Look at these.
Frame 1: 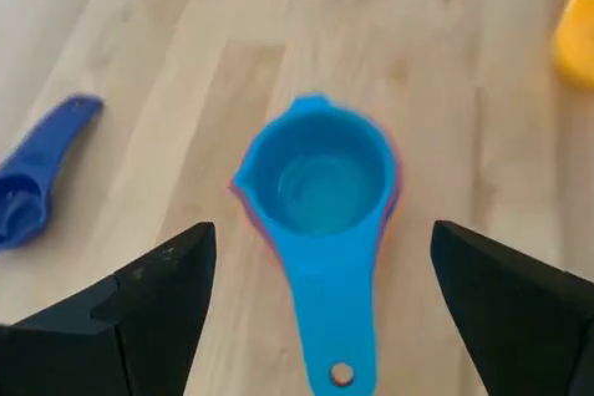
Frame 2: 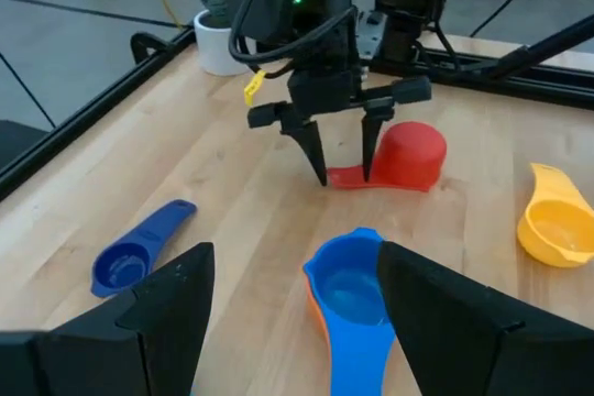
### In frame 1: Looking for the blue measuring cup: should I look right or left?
Left.

